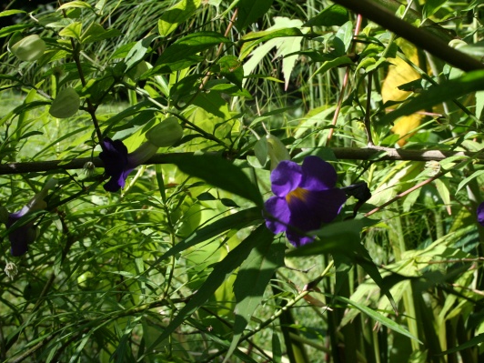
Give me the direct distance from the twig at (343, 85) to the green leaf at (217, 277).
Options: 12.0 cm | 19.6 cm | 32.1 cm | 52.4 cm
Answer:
32.1 cm
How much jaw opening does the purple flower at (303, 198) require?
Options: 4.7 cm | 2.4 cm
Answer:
4.7 cm
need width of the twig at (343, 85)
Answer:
0.3 cm
